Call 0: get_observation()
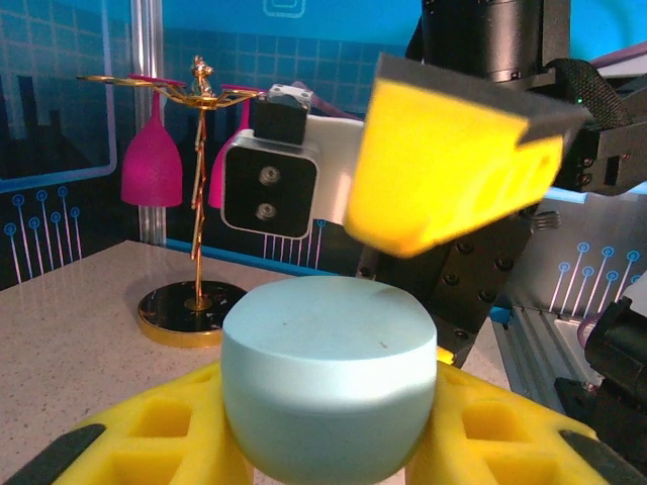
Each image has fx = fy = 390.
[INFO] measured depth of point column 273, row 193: 17.3 cm.
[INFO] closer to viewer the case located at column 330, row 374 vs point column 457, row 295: The case located at column 330, row 374.
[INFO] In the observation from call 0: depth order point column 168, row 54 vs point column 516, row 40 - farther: Point column 168, row 54.
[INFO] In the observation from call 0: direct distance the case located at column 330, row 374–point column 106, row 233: 80.1 cm.
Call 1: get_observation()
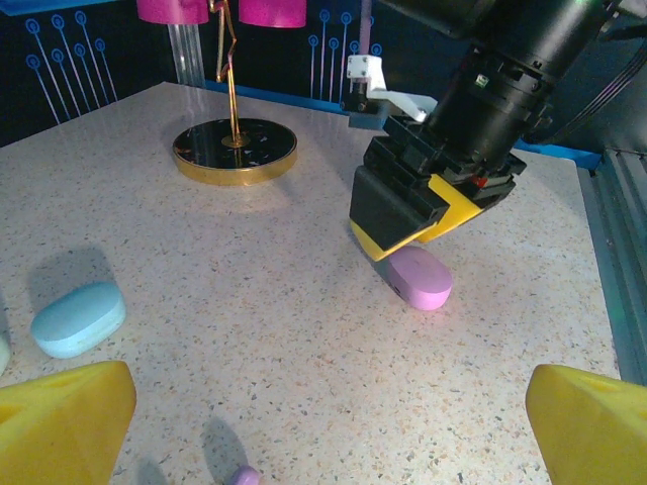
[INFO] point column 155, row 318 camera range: 29.9 cm.
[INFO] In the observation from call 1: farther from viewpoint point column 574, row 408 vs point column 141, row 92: Point column 141, row 92.
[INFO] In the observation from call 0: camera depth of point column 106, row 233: 74.2 cm.
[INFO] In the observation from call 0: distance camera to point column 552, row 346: 57.3 cm.
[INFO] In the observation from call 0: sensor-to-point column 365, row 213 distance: 8.0 cm.
